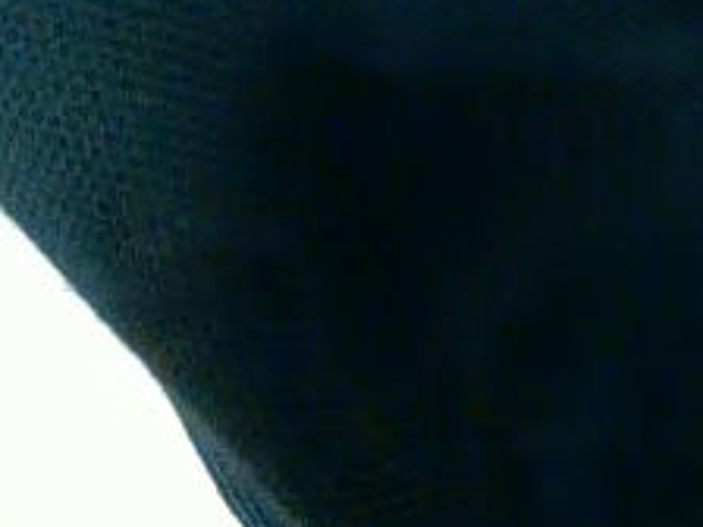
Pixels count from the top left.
1. how far is the point at (202, 111) from the point at (183, 418) in real life
[meters] Roughly is fine.
0.03
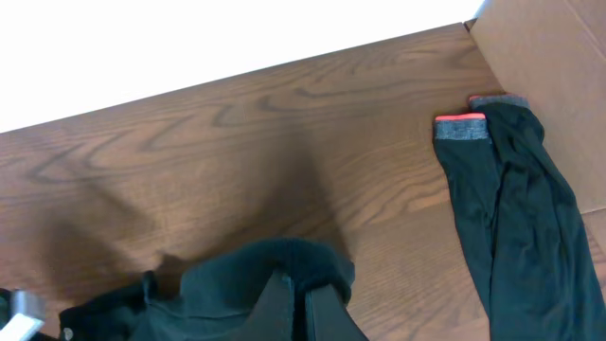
2. how far is the point at (392, 206) from the point at (25, 208) in real life
[meters] Roughly is fine.
0.63
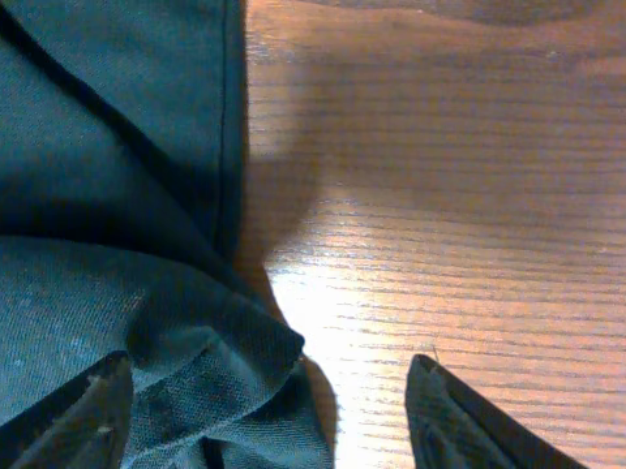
3. how far is the point at (114, 132) from the point at (284, 84) in real life
[meters] Roughly is fine.
0.06
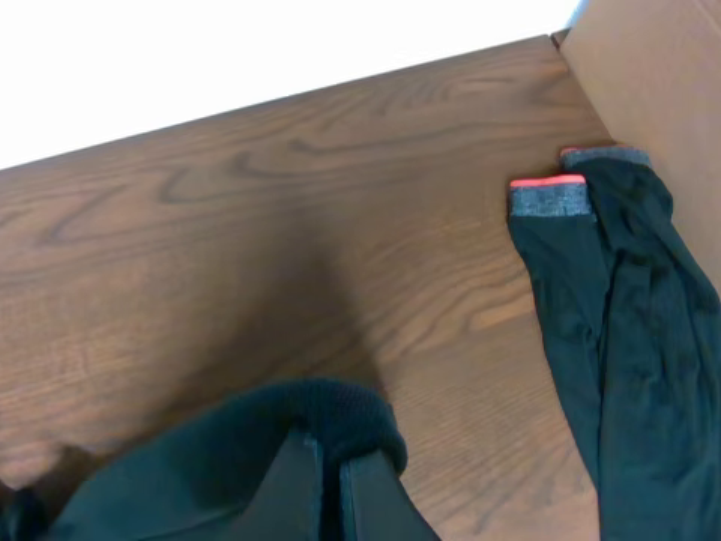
4. how far is the point at (400, 101) from the point at (451, 190) in real life
[meters] Roughly is fine.
0.14
